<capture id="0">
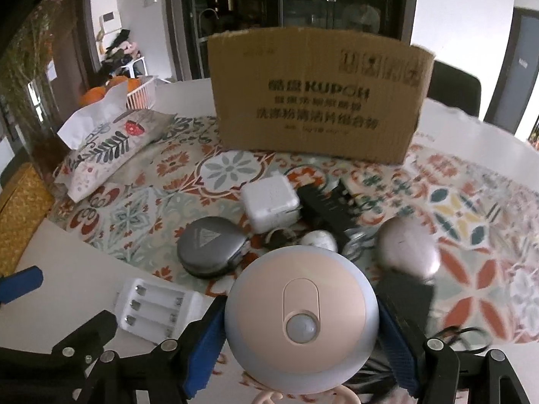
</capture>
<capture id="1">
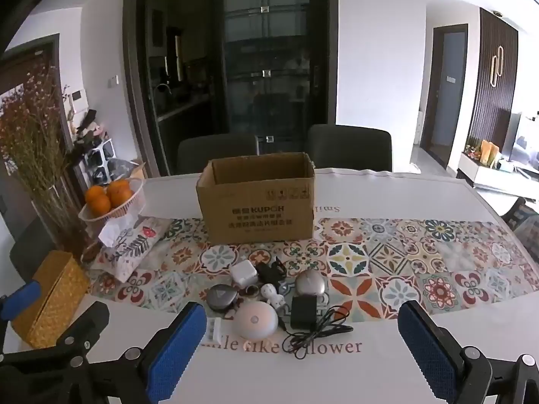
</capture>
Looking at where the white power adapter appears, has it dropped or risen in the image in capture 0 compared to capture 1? Risen.
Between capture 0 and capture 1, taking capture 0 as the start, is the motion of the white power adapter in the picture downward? Yes.
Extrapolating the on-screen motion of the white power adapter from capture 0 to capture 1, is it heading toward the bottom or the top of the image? The bottom.
